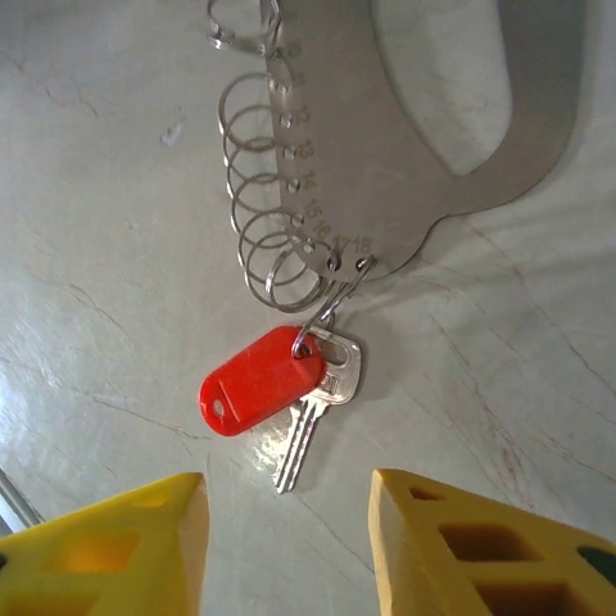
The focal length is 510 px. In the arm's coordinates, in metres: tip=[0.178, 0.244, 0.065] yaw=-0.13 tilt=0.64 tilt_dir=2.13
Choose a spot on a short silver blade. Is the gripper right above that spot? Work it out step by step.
Short silver blade: at (303, 443)
Where the gripper would land: (371, 434)
Error right in the picture: about -0.021 m
Error up in the picture: about -0.005 m
Picture right, in the arm's axes = (cos(yaw), sin(yaw)) = (cos(-0.13), sin(-0.13)) = (0.992, -0.130)
Picture up, in the arm's axes = (-sin(yaw), cos(yaw)) = (0.130, 0.992)
Move = error right * picture right + error up * picture up = -0.021 * (0.992, -0.130) + (-0.005) * (0.130, 0.992) = (-0.021, -0.002) m
Goal = tip + move = (0.178, 0.244) + (-0.021, -0.002) = (0.157, 0.242) m
Distance to move = sqrt((-0.021)^2 + (-0.002)^2) = 0.021 m
Lined up (within 0.02 m)? 0.021 >= 0.02, so no
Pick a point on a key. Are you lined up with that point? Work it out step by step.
Key: at (311, 413)
Where the gripper would land: (371, 434)
Error right in the picture: about -0.018 m
Error up in the picture: about 0.005 m
Picture right, in the arm's axes = (cos(yaw), sin(yaw)) = (cos(-0.13), sin(-0.13)) = (0.992, -0.130)
Picture up, in the arm's axes = (-sin(yaw), cos(yaw)) = (0.130, 0.992)
Move = error right * picture right + error up * picture up = -0.018 * (0.992, -0.130) + 0.005 * (0.130, 0.992) = (-0.017, 0.007) m
Goal = tip + move = (0.178, 0.244) + (-0.017, 0.007) = (0.161, 0.251) m
Distance to move = sqrt((-0.017)^2 + 0.007^2) = 0.018 m
Lined up (within 0.02 m)? 0.018 < 0.02, so yes
